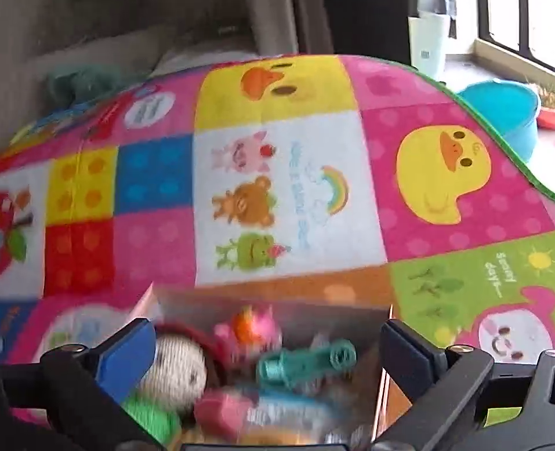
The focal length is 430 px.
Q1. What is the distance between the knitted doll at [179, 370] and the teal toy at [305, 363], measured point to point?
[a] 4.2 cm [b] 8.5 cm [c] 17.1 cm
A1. [b]

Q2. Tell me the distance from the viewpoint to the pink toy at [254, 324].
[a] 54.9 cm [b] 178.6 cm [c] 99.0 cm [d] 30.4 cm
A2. [d]

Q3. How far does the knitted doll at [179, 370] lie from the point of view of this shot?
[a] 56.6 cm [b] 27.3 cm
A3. [b]

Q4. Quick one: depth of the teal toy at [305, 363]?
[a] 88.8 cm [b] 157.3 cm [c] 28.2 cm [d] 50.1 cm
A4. [c]

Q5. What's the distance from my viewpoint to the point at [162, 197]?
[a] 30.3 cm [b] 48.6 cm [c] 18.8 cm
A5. [b]

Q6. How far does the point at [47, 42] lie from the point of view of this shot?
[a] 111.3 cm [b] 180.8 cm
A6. [a]

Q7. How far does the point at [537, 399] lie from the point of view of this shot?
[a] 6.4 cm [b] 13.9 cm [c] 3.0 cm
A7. [a]

